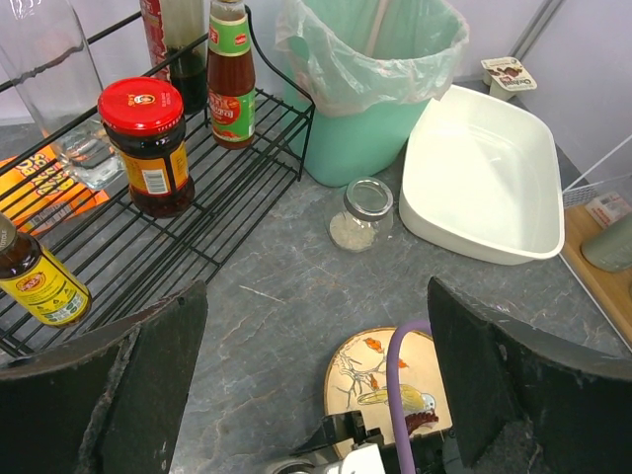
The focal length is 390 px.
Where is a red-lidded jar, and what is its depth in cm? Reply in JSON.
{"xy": [148, 143], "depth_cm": 32.1}
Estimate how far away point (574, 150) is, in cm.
84.6
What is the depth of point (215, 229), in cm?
58.5
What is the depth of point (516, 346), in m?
0.083
